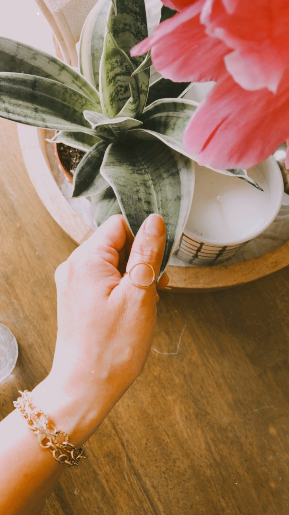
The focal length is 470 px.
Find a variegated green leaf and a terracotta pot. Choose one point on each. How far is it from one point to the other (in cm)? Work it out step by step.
Variegated green leaf: pixel (151, 186), depth ≈ 32.7 cm
Terracotta pot: pixel (60, 161), depth ≈ 42.4 cm
Offset in the image plane ≈ 8.9 cm
Depth offset = 42.4 - 32.7 = 9.7 cm
Straight-line distance = √(offset in the image plane² + depth offset²) = √(8.9² + 9.7²) = 13.2 cm
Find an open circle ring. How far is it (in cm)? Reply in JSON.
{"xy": [140, 285], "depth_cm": 36.7}
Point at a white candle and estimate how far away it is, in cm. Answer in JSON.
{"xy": [227, 206], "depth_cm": 39.3}
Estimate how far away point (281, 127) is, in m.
0.205
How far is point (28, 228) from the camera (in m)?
0.530
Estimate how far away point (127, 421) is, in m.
0.503
